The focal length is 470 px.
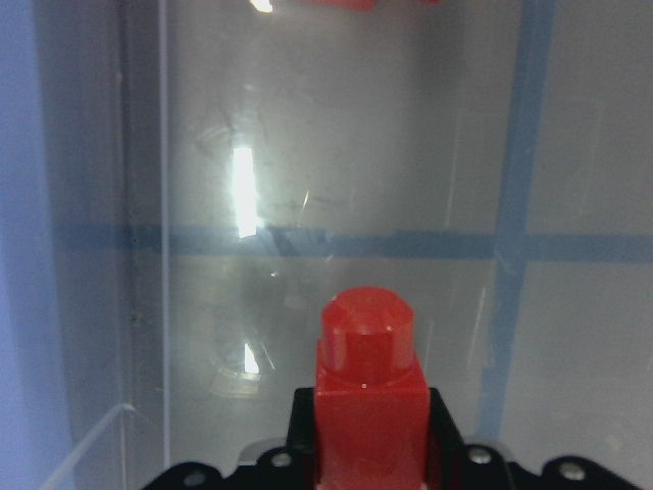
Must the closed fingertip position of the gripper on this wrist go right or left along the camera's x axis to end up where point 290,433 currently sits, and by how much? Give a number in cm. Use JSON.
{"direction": "left", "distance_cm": 2.3}

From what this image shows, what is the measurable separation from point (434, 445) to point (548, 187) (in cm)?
11.2

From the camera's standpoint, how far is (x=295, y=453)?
4.53 inches

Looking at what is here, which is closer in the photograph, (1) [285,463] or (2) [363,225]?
(1) [285,463]

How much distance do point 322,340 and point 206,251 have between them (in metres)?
0.073

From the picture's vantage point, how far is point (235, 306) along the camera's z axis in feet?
0.652

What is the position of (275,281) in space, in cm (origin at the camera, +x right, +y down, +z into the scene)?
(-2.3, 1.5, 19.6)

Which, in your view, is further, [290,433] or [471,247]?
[471,247]

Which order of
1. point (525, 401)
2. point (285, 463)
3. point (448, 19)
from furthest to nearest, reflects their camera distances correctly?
point (525, 401)
point (448, 19)
point (285, 463)

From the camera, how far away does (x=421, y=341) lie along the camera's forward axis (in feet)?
0.658

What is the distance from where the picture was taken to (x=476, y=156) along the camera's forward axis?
18.2cm

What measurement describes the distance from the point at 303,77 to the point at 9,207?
4.70 inches

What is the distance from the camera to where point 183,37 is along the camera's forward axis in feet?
0.564

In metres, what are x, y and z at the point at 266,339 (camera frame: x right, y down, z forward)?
(-0.028, 0.041, 0.202)

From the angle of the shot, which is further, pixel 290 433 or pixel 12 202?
pixel 12 202

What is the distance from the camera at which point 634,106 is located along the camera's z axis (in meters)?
0.176

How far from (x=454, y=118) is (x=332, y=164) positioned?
0.049m

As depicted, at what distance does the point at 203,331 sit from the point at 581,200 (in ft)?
0.535

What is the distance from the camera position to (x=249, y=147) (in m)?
0.183

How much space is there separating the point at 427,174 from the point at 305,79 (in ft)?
0.192

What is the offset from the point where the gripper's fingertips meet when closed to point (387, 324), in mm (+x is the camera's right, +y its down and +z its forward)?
(4, -36, -26)

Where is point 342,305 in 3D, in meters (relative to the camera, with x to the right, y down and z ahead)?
(0.003, 0.019, 0.143)

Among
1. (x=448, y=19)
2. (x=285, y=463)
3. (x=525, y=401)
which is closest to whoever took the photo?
(x=285, y=463)

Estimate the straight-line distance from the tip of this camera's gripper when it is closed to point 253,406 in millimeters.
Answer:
70

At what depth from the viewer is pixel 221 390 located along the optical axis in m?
0.208

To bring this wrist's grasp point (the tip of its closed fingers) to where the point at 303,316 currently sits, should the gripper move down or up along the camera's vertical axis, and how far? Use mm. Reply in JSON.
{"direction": "up", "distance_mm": 28}

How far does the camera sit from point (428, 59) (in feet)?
0.566
